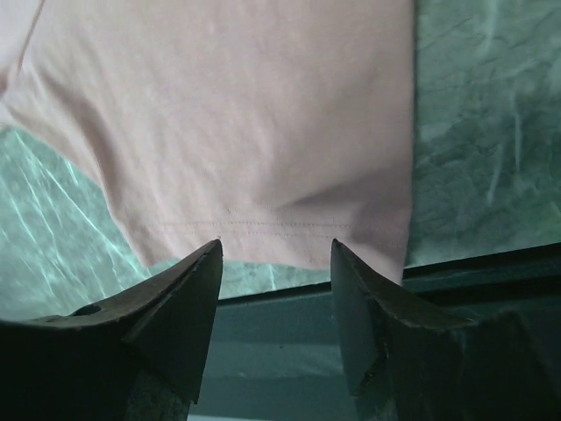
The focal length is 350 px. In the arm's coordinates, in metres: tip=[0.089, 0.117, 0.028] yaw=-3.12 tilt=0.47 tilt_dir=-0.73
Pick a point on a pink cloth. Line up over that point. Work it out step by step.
Pink cloth: at (246, 123)
Spot straight below the gripper: (294, 222)
Offset right in the image ≈ -0.022 m
Offset up in the image ≈ 0.046 m
Image right, in the arm's axes = (cos(yaw), sin(yaw)) = (cos(-3.12), sin(-3.12)) = (-1.000, -0.022)
Image up, in the arm's axes = (-sin(yaw), cos(yaw)) = (0.022, -1.000)
Move = offset right × image right + offset up × image up = -0.022 × (-1.000, -0.022) + 0.046 × (0.022, -1.000) = (0.023, -0.046) m
Target = tip + move = (0.089, 0.117) + (0.023, -0.046) = (0.112, 0.071) m
Length of the move = √(0.023² + (-0.046)²) = 0.051 m
Already lined up (within 0.02 m)? 0.051 ≥ 0.02, so no
